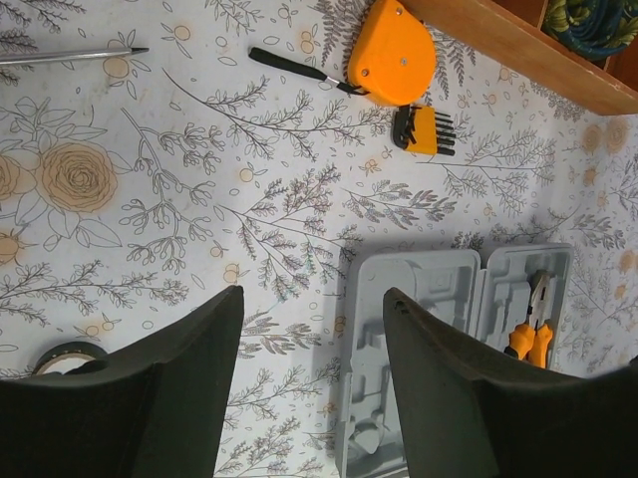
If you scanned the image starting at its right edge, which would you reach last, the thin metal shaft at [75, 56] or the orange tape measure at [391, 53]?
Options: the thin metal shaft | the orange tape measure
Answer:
the thin metal shaft
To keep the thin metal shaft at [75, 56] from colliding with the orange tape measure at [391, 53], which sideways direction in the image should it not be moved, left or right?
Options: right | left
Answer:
right
